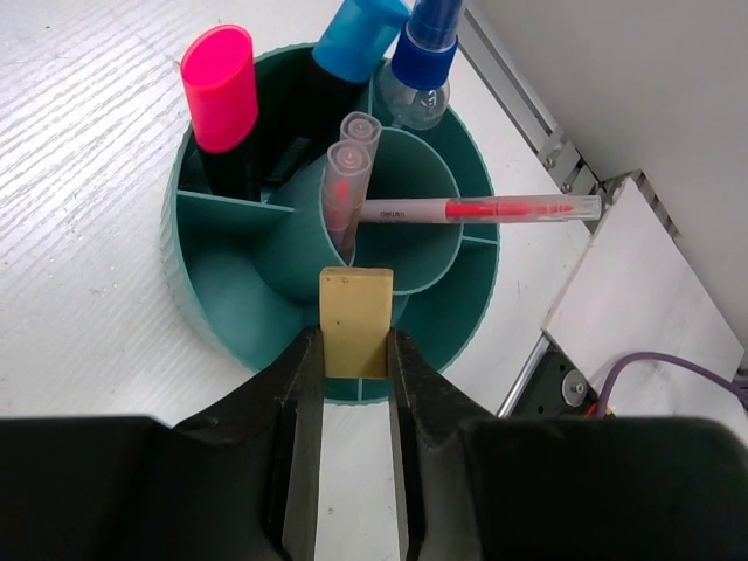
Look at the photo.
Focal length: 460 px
[request] Measuring how far the tan eraser is from the pink-capped highlighter seen at (220,89), with the tape's end hooked on the tan eraser, which way does the tape run across the photo: right or left?
[reply] Left.
[request] Scanning the image like a line of Arabic text, which would you come to first, the tan eraser or the pink-capped highlighter seen at (220,89)?
[reply] The tan eraser.
